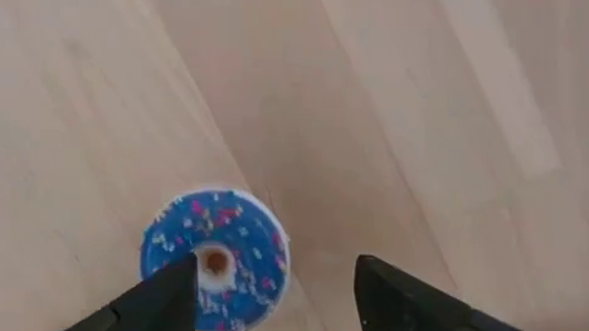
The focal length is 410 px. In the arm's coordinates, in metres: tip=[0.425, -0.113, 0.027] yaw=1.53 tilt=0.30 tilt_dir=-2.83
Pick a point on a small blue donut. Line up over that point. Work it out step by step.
Small blue donut: at (218, 224)
Going straight down, the gripper lands at: (279, 270)
Offset right in the picture: about -0.019 m
Offset up in the picture: about 0.014 m
Picture right, in the arm's axes = (cos(yaw), sin(yaw)) = (cos(1.53), sin(1.53)) = (0.041, 0.999)
Picture up, in the arm's axes = (-sin(yaw), cos(yaw)) = (-0.999, 0.041)
Move = offset right * picture right + offset up * picture up = -0.019 * (0.041, 0.999) + 0.014 * (-0.999, 0.041) = (-0.015, -0.018) m
Target = tip + move = (0.425, -0.113) + (-0.015, -0.018) = (0.410, -0.131) m
Length of the move = sqrt((-0.015)^2 + (-0.018)^2) = 0.023 m
Already lined up (within 0.02 m)? 0.023 >= 0.02, so no
